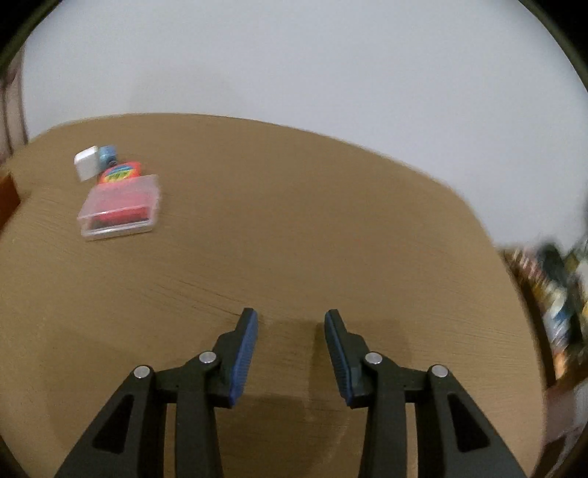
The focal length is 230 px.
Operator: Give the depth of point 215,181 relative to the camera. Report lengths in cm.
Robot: The depth is 19.7cm.
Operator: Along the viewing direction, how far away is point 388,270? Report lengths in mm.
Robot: Point 388,270 sits about 162mm away.
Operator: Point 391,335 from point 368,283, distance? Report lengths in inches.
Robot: Somewhere around 1.6in.
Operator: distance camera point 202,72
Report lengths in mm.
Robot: About 283mm.
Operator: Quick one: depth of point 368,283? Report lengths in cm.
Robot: 15.0cm.
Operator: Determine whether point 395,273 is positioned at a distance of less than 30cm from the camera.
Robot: yes
